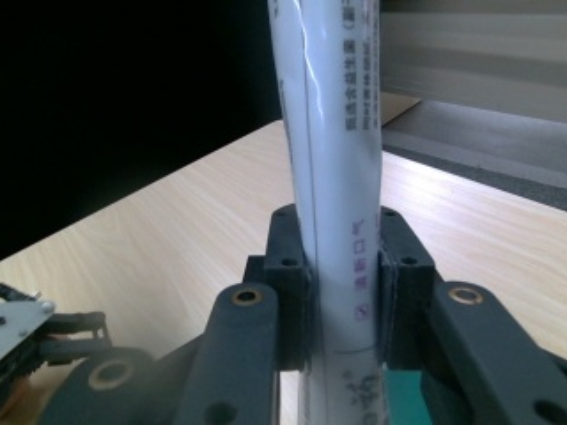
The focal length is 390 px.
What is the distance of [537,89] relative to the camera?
1292 millimetres

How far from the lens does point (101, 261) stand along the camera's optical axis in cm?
48.4

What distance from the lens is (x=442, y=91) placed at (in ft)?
5.262

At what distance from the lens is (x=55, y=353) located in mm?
293

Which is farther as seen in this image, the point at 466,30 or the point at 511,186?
the point at 511,186

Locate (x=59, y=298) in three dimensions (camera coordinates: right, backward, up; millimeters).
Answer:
(-253, -444, -97)

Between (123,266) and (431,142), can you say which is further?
(431,142)

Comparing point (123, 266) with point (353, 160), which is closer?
point (353, 160)

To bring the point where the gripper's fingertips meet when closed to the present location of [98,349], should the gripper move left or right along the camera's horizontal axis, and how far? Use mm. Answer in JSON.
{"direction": "left", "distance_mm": 160}

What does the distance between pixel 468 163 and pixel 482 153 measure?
0.292ft

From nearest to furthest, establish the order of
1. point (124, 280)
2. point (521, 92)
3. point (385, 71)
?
point (124, 280) < point (521, 92) < point (385, 71)

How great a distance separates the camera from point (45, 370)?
0.361 metres

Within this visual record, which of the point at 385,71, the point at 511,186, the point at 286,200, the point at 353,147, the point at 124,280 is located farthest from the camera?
the point at 385,71

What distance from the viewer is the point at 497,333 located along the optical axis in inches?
2.33

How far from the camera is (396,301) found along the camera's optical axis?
0.075m

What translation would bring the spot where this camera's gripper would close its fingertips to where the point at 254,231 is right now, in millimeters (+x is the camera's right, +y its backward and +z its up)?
(-48, -352, -16)

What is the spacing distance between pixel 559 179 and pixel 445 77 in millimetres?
595

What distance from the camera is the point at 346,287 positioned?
7.6 centimetres

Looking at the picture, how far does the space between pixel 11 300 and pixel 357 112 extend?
28.6cm

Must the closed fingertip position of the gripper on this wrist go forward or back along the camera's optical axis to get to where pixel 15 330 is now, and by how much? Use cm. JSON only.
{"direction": "forward", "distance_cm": 13.1}

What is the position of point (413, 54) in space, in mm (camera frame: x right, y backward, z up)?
(555, -1613, 676)

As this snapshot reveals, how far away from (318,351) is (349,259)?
0.86 inches

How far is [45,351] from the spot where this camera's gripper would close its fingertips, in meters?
0.278

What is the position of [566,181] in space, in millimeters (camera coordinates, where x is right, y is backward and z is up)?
(1075, -1412, 118)

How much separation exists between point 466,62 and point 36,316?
160.4 centimetres

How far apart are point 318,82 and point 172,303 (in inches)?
14.52

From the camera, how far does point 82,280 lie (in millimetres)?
461
